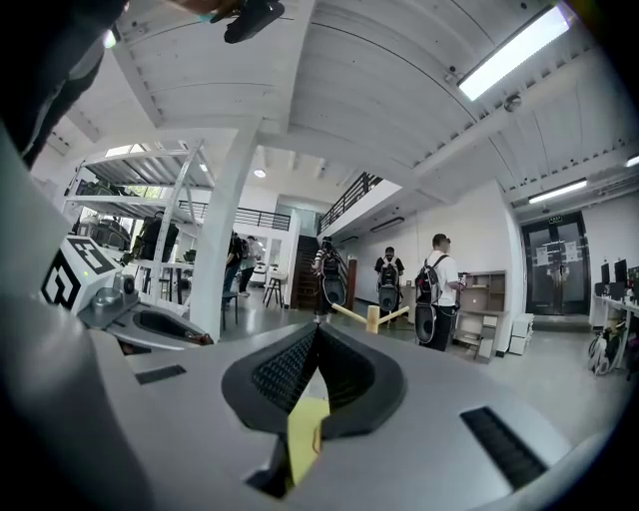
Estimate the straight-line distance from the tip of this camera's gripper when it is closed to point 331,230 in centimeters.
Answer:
483.9

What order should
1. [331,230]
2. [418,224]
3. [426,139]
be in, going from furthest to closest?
[331,230] → [418,224] → [426,139]

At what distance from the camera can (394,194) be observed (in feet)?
8.08

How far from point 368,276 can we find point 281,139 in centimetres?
444.9

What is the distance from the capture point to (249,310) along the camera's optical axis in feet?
8.11

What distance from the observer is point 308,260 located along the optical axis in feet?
13.89

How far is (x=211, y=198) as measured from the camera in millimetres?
1182

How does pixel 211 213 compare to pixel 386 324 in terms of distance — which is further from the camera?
pixel 386 324

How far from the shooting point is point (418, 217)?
10.652 ft

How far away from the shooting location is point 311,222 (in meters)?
4.96

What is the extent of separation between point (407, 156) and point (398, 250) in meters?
2.53

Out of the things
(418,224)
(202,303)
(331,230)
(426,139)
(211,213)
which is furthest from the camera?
(331,230)

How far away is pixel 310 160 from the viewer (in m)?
3.77

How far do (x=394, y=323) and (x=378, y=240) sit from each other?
2.72 metres

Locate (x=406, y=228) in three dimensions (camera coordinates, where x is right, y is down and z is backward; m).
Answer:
(2.202, -0.621, -3.595)

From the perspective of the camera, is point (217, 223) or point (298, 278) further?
point (298, 278)

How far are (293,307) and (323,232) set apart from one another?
270.0 cm

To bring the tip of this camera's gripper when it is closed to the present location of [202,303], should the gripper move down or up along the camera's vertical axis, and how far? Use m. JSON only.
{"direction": "down", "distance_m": 0.400}

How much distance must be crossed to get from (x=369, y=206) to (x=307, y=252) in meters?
2.19

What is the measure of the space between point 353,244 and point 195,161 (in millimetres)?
5426

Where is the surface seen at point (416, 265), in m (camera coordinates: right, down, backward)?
(2.216, 0.334, -3.182)

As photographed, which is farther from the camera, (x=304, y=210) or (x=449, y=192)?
(x=304, y=210)

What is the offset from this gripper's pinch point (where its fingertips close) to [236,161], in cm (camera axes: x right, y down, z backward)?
(-88.2, -98.7, -117.5)

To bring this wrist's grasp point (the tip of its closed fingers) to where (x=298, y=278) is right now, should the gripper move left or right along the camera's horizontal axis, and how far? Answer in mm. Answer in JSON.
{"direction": "left", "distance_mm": 529}

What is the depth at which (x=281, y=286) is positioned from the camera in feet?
10.69

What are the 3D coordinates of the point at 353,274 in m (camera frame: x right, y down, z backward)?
(0.771, 0.569, -3.606)

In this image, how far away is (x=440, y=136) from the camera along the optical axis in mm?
1315
